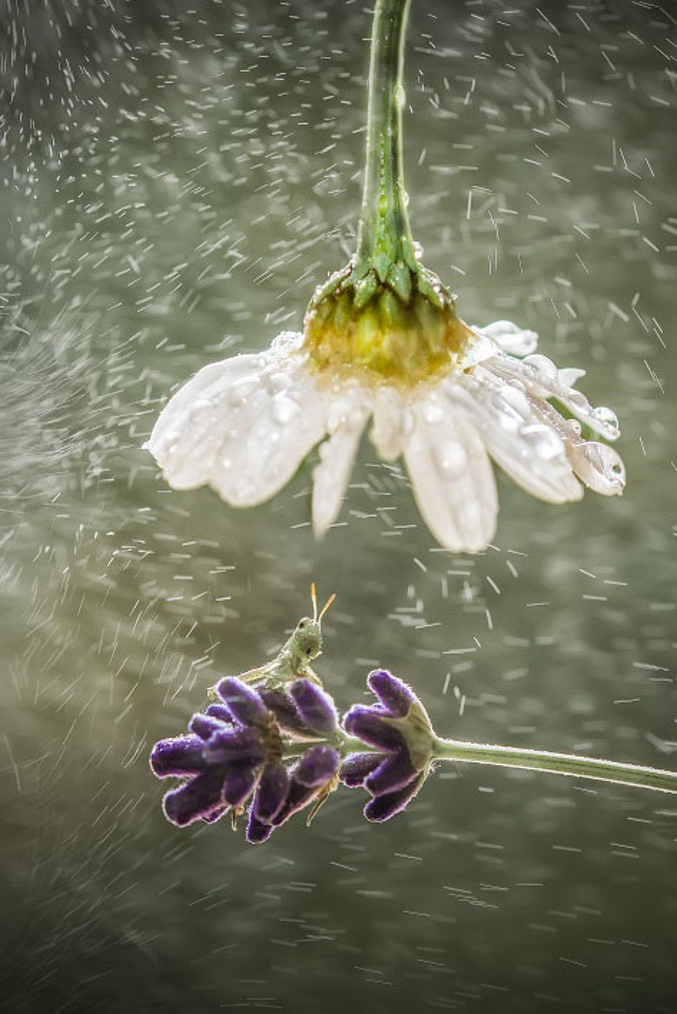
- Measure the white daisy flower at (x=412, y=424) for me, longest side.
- 38 mm
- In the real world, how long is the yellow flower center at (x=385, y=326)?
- 14 mm
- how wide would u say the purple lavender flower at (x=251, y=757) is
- 14 mm
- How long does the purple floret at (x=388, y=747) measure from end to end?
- 12 mm
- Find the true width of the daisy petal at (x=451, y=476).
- 6 mm
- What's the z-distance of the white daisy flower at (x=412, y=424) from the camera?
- 133 mm
